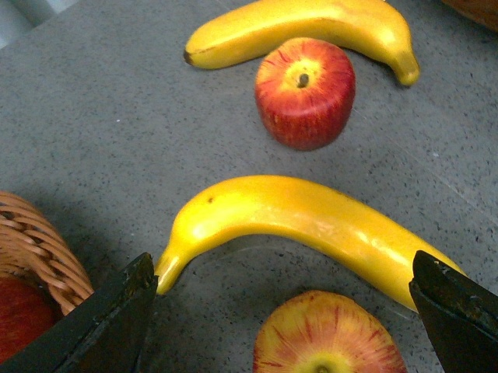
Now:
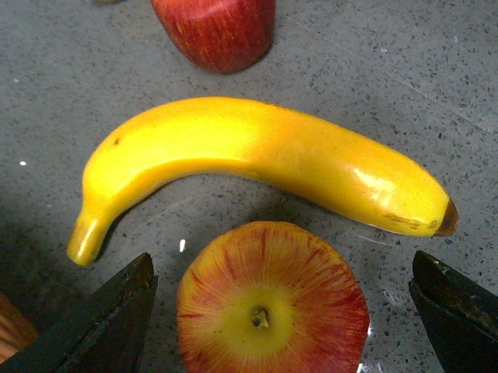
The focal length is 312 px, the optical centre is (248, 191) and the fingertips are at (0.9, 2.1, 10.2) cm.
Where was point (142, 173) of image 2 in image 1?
[226, 229]
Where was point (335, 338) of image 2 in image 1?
out of view
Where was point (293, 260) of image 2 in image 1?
[358, 336]
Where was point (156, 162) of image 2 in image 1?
[238, 222]
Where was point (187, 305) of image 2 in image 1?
[270, 355]
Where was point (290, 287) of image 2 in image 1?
[354, 357]
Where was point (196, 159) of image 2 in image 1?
[272, 226]
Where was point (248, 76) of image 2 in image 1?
[317, 155]
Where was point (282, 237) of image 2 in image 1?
[351, 315]
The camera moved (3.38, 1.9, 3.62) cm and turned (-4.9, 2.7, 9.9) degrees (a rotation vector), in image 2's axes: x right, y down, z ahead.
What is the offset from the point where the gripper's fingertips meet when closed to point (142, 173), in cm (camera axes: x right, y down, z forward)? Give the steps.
In image 1: (226, 229)
Lens distortion: small
Corrected for the turn = (226, 229) rotated by (4.9, -2.7, -9.9) degrees = (216, 207)
Disparity in x = 216 - 142 = 74 px
Pixels from centre = 216 - 248 = -32 px
Depth = (focal length * move right - pixels from centre * move ahead) / disparity = (312 * 3.38 - (-32) * 3.62) / 74 = (1054.56 - (-115.84)) / 74 = 1170.4 / 74 = 15.8 cm
Right of the camera = (x - centre x) * depth / focal length = (142 - 248) * 15.8 / 312 = -5.4 cm
Down from the camera = (y - centre y) * depth / focal length = (173 - 191) * 15.8 / 312 = -0.9 cm
From the fingertips = (right, down, depth) - fingertips = (-5.4, -0.9, 15.8) - (0.9, 2.1, 10.2) = (-6.3, -3.0, 5.6) cm
Between the fingers? no
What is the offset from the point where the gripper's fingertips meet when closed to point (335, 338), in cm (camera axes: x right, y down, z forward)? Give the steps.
In image 1: out of view, so can't triangulate
Depth by eye ≈ 9.1 cm
Right of the camera = (x - centre x) * depth / focal length = (335 - 248) * 9.1 / 312 = 2.5 cm
Down from the camera = (y - centre y) * depth / focal length = (338 - 191) * 9.1 / 312 = 4.3 cm
From the fingertips = (right, down, depth) - fingertips = (2.5, 4.3, 9.1) - (0.9, 2.1, 10.2) = (1.6, 2.2, -1.1) cm
Between the fingers? maybe
